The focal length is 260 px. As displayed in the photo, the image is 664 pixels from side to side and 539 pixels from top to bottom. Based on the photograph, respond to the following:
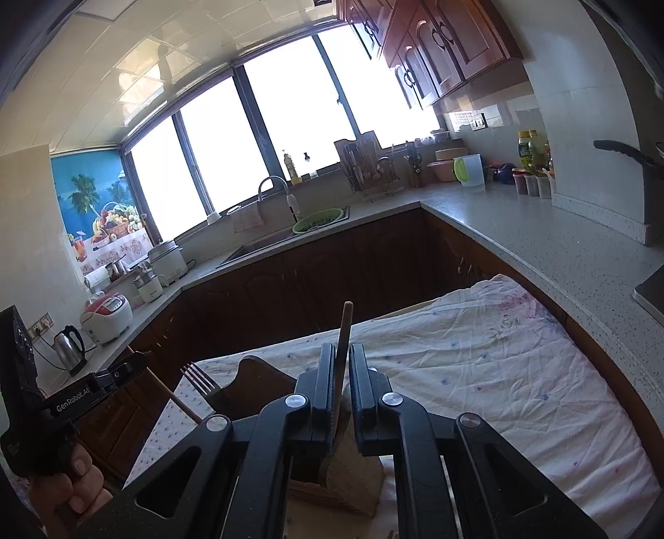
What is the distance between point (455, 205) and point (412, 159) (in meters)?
0.682

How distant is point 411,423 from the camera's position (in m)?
0.064

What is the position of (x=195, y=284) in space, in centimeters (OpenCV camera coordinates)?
(-82.9, -0.1, 133.7)

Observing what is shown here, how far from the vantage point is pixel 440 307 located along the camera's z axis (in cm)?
44.3

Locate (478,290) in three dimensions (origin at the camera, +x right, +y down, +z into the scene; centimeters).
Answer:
(27.0, 1.1, 43.8)

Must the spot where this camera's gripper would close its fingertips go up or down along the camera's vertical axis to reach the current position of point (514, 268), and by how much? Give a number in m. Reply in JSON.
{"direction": "up", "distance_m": 0.069}

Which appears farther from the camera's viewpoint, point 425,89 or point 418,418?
point 425,89

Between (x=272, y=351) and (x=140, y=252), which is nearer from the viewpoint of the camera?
(x=272, y=351)

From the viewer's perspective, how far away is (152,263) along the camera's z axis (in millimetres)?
1495

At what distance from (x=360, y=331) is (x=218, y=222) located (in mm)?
1700

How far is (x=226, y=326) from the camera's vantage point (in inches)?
57.23

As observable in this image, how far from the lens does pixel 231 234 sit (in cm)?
178.3

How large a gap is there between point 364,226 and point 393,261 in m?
0.225

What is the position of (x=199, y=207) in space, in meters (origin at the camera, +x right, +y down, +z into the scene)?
(-1.164, -0.655, 1.866)

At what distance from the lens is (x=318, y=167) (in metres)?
1.696

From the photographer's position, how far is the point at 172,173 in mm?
1732

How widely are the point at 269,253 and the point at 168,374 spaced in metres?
0.846

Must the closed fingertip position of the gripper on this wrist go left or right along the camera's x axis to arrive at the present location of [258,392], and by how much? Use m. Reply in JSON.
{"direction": "left", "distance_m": 0.068}

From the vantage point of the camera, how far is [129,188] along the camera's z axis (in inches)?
65.37

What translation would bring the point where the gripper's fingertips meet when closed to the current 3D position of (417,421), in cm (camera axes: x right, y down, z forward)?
(2.2, 0.3, -6.5)

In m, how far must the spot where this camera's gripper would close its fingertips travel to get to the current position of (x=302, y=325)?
1.316

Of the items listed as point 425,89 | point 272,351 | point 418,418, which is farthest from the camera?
point 425,89

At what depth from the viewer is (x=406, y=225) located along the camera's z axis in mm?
1145

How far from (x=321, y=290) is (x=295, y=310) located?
0.192 metres

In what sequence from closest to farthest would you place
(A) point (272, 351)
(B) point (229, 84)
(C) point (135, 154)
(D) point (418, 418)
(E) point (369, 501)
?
(D) point (418, 418) → (E) point (369, 501) → (A) point (272, 351) → (B) point (229, 84) → (C) point (135, 154)

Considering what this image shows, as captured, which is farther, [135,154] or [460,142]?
[135,154]

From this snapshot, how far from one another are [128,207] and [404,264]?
2308 millimetres
